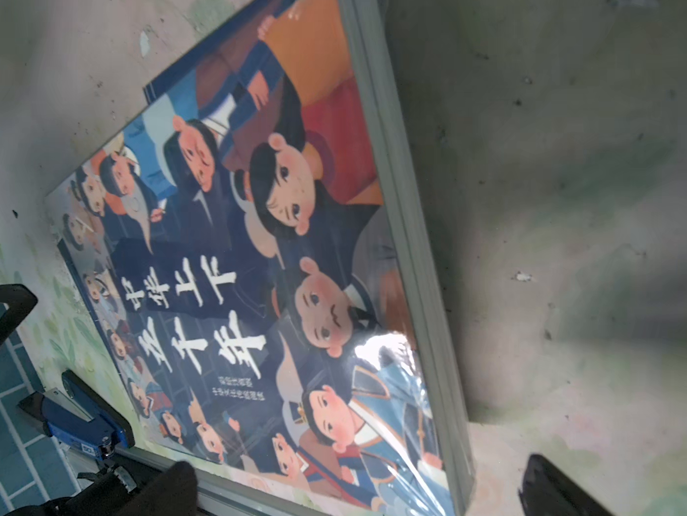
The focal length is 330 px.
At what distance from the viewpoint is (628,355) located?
109mm

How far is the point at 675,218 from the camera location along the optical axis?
0.315 ft

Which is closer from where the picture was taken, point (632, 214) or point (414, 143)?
point (632, 214)

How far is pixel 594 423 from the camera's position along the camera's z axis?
4.66 inches

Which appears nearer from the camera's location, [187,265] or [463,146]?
[463,146]

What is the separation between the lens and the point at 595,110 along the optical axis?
3.97 inches

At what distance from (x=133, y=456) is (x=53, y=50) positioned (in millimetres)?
403

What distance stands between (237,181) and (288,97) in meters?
0.037

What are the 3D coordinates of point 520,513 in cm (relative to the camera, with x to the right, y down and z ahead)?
(8.2, 11.0, 14.3)

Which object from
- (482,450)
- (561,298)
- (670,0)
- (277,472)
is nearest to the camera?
(670,0)

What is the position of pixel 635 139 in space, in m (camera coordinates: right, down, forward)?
(0.086, -0.032, 0.098)

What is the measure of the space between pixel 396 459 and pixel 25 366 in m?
0.755

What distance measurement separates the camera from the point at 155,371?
0.215m

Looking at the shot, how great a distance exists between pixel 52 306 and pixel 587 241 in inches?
21.43

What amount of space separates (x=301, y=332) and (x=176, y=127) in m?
0.090

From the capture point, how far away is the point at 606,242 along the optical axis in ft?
0.346

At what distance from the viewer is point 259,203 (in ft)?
0.405

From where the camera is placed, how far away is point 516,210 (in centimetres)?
11.7

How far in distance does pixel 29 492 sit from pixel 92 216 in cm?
66.5

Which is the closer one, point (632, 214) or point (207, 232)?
point (632, 214)

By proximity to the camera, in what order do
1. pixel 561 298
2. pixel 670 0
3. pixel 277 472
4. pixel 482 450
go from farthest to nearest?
pixel 277 472
pixel 482 450
pixel 561 298
pixel 670 0

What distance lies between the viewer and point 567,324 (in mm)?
116

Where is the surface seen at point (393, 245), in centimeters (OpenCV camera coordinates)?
(1.5, -0.3, 9.8)
